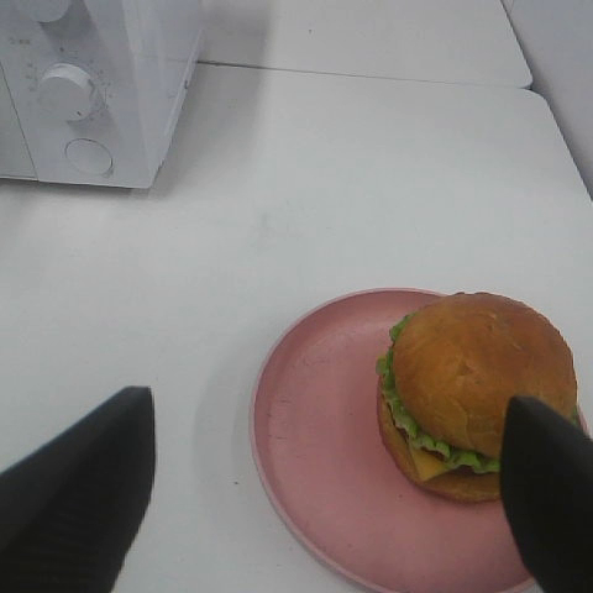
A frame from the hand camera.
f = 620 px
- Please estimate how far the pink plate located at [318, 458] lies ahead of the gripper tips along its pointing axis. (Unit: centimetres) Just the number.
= 19.9
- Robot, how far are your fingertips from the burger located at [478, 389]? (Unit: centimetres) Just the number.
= 18.4
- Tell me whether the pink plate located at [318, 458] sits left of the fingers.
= yes
